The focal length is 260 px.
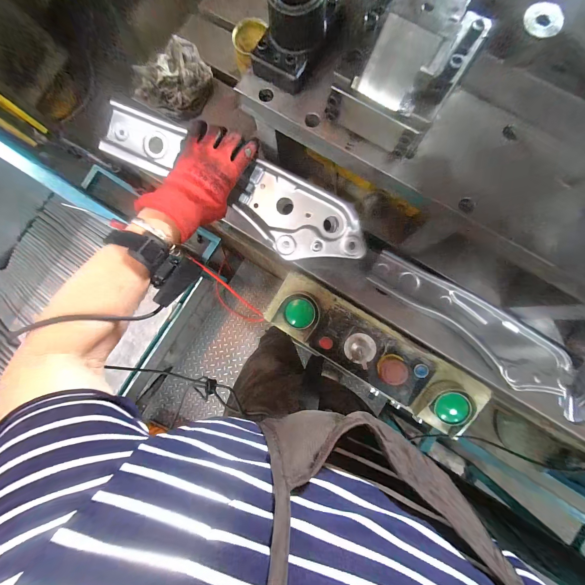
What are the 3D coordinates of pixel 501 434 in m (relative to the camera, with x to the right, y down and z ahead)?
(1.262, 0.853, 1.572)

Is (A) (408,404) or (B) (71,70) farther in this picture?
(B) (71,70)

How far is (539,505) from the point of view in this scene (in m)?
1.088

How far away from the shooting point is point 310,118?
0.359 m

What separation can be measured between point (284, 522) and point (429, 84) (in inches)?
16.80

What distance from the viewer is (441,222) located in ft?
1.564

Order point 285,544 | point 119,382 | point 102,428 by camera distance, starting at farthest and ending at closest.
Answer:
point 119,382, point 102,428, point 285,544

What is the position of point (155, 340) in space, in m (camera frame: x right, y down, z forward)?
(-0.539, 0.189, 1.026)

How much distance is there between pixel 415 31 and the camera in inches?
10.59

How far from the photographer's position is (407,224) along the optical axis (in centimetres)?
50.9

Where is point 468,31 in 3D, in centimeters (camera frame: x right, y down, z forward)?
(19.1, -28.3, 28.2)

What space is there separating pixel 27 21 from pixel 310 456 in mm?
2823

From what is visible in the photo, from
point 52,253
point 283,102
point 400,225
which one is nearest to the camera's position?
point 283,102

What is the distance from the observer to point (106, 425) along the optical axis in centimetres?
20.6

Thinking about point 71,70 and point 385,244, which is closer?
point 385,244

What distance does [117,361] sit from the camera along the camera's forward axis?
96.9cm

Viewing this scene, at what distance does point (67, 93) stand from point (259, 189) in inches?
98.80

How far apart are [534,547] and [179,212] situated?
4.298ft

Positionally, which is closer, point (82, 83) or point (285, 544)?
point (285, 544)

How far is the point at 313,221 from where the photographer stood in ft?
1.304

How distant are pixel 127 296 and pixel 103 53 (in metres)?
2.641

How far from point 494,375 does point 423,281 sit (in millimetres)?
229

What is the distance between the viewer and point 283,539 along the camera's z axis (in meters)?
0.157
